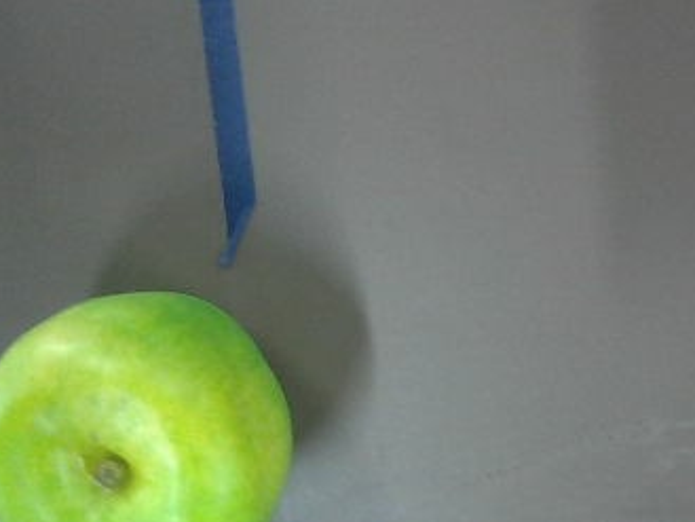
[request] Estimate depth: the surface at x=55, y=140.
[A] 0.304m
[B] 0.544m
[reply] [A]
[request] Please determine how far apart the surface at x=343, y=474 and the surface at x=55, y=140 are.
[A] 0.068m
[B] 0.133m
[C] 0.035m
[reply] [B]
[request] From the camera, how far is the surface at x=72, y=182?
[A] 0.108m
[B] 0.181m
[C] 0.305m
[reply] [C]
